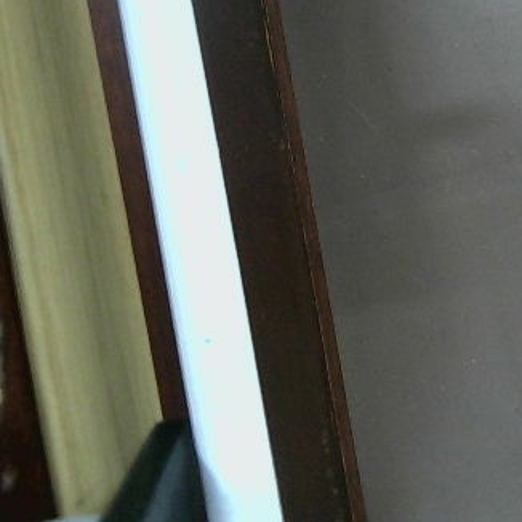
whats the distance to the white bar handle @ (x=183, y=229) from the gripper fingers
Around 0.072 m to the white bar handle @ (x=183, y=229).
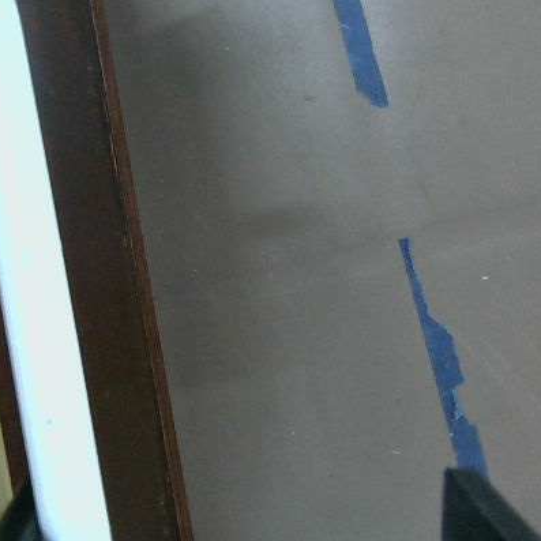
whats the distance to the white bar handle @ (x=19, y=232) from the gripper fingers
Around 0.089 m to the white bar handle @ (x=19, y=232).
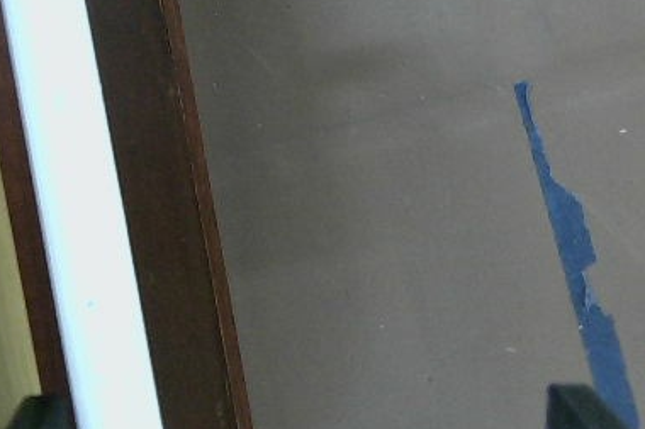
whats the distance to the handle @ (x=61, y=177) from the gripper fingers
Around 0.076 m to the handle @ (x=61, y=177).
